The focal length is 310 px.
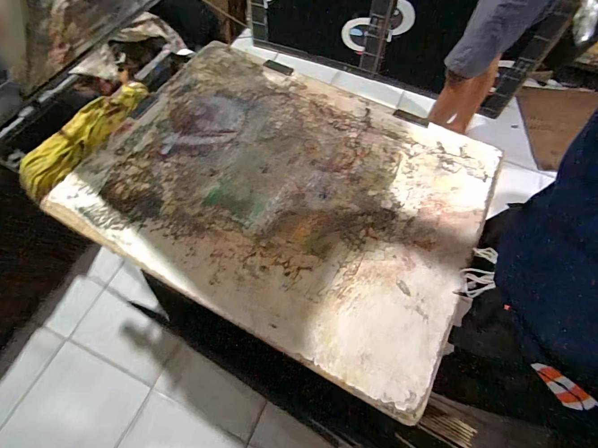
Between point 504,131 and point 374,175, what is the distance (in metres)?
1.498

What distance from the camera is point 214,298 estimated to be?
0.553 meters

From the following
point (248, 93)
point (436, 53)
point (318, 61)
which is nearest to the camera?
point (248, 93)

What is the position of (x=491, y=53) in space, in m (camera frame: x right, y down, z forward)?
(0.725, -0.642, 1.183)

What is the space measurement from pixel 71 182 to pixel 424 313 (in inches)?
29.23

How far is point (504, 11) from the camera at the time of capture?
1.005m

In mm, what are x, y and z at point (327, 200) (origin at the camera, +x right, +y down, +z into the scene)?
(58, -48, 646)

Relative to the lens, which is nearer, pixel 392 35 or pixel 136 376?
pixel 136 376

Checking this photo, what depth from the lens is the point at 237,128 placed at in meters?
0.725

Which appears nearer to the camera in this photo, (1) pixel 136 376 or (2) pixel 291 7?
(1) pixel 136 376

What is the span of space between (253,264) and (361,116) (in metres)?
0.440

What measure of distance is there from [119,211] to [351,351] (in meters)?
0.516

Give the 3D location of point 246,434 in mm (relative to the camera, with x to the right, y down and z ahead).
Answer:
(-185, 744, 1111)

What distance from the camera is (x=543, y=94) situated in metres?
1.799

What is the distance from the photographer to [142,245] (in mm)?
596

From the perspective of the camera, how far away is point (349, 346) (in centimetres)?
51.7

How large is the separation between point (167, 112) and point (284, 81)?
296mm

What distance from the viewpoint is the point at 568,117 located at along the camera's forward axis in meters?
1.704

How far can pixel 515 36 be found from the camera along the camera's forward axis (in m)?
1.129

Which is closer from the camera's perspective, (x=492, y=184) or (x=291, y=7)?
(x=492, y=184)

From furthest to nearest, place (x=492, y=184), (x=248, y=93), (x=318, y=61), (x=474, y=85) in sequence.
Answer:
(x=318, y=61) → (x=474, y=85) → (x=248, y=93) → (x=492, y=184)

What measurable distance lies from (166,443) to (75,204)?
902 millimetres

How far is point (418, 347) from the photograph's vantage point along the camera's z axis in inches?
20.51
